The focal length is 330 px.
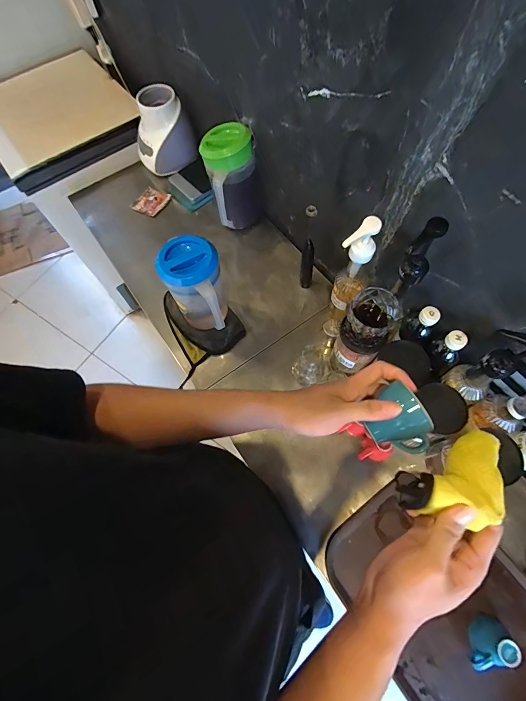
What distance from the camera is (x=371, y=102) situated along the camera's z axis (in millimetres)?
501

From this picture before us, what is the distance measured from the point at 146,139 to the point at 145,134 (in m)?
0.012

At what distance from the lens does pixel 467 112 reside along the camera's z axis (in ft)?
1.310

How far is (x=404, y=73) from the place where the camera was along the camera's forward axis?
0.439 metres

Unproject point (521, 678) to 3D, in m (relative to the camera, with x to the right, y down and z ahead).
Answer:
(0.439, 0.558, 0.569)

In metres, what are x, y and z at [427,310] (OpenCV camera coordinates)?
(0.300, -0.073, 0.608)

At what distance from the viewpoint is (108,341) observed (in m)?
1.715

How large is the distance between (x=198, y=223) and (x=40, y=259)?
1.271 metres

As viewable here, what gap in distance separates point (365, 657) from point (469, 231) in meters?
0.526

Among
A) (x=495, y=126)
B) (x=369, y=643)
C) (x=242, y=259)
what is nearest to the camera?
(x=369, y=643)

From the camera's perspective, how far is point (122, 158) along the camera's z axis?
1.132m

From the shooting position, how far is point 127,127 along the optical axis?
1.071 m

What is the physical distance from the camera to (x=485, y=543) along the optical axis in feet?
1.007

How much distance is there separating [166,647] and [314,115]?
74.8 cm

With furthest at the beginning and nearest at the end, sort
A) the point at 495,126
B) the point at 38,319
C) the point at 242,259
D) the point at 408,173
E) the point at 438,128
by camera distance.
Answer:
1. the point at 38,319
2. the point at 242,259
3. the point at 408,173
4. the point at 438,128
5. the point at 495,126

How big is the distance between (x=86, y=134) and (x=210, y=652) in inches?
69.49

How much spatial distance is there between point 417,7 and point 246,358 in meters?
0.650

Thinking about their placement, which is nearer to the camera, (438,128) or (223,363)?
(438,128)

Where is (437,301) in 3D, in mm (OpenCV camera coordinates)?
(321, -89, 614)

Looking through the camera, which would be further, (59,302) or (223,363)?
(59,302)

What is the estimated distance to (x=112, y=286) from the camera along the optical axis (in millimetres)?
1801

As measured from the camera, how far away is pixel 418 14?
0.389 metres

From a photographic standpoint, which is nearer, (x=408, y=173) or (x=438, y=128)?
(x=438, y=128)
